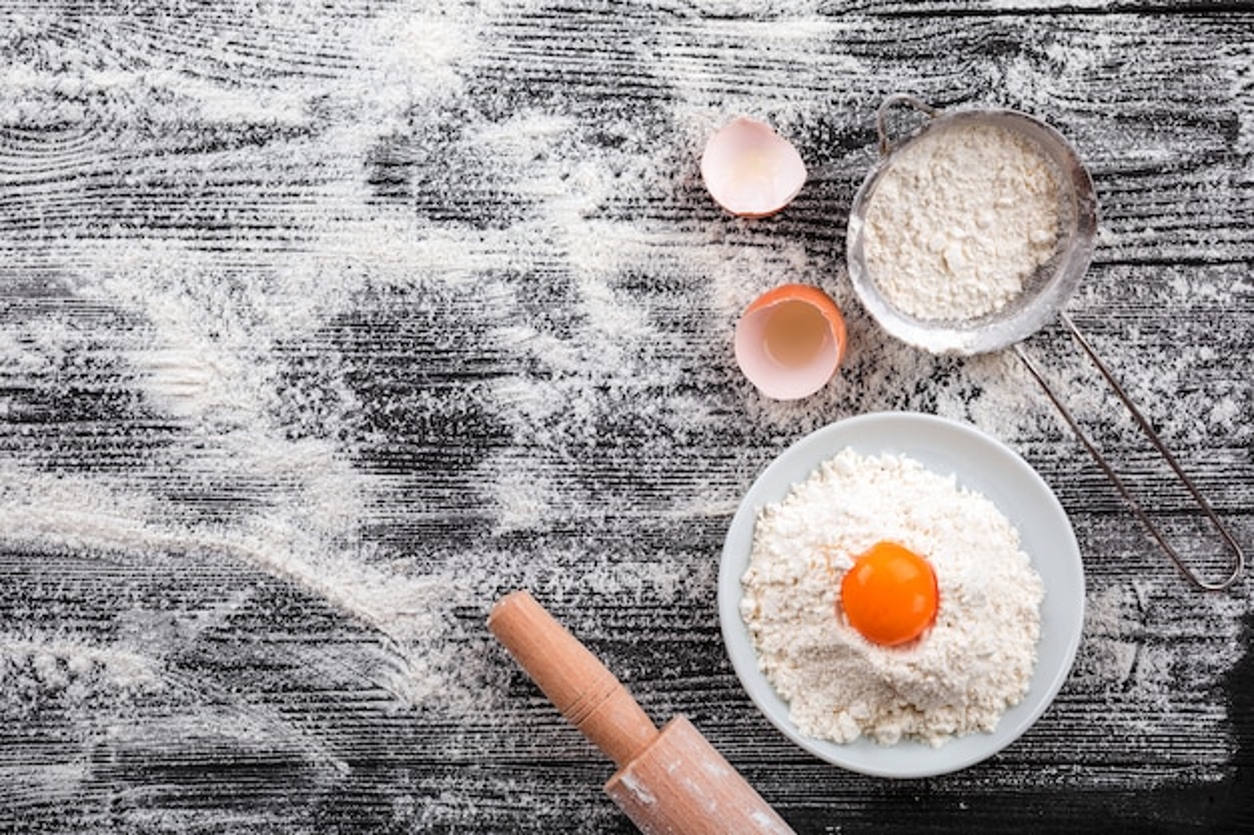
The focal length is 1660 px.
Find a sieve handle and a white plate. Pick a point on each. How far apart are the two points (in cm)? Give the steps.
Sieve handle: pixel (1160, 451), depth ≈ 70.2 cm
White plate: pixel (972, 473), depth ≈ 68.8 cm
Offset across the image ≈ 8.3 cm
Depth offset = 70.2 - 68.8 = 1.4 cm
Total distance = sqrt(offset across the image^2 + depth offset^2) = sqrt(8.3^2 + 1.4^2) = 8.4 cm
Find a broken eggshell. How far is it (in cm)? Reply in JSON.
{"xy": [790, 341], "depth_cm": 69.8}
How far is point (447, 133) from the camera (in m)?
0.717
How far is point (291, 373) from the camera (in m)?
0.718
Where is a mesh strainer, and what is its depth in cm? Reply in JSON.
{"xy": [1032, 295], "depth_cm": 68.7}
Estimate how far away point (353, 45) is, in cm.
71.9
